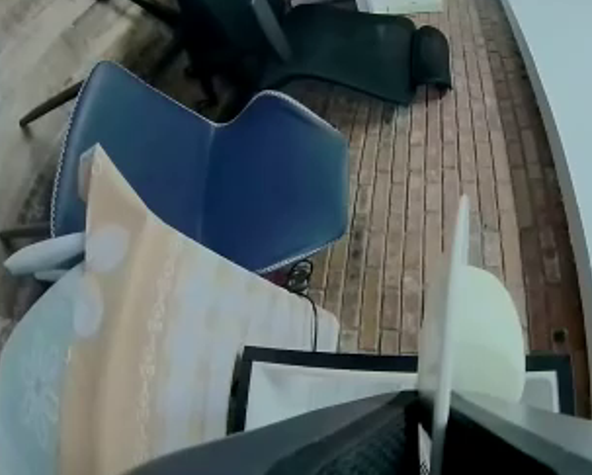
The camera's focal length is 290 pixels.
20 inches: is the surface at column 370, row 219 farther than that from the camera? (yes/no)
yes
Which of these two is further from the camera: the surface at column 563, row 323, the surface at column 520, row 262?
the surface at column 520, row 262
i need the depth for the surface at column 169, row 368
Roughly is fine. Don't use digits.
fifteen inches
How far off is the surface at column 278, row 223 from whoever took this picture? Roughly is fine. Don't use digits.
twenty-nine inches
Between the surface at column 565, row 223 and the surface at column 178, row 313, which is at greater depth?
the surface at column 565, row 223
I need the actual distance from the surface at column 178, row 313 to the surface at column 563, row 323, not the on-screen one. Roughly is fine. Don't use digits.
thirty-three inches
